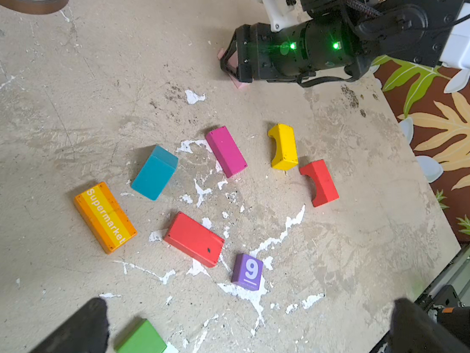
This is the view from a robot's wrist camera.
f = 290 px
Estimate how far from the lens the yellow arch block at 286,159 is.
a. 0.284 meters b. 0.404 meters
b
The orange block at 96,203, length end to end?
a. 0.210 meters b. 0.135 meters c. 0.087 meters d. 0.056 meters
d
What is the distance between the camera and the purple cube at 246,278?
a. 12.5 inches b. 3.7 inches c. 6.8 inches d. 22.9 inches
a
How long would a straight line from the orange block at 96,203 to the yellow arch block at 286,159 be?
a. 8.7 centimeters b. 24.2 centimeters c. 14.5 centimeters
b
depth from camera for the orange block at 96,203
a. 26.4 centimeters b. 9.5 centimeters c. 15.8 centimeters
a
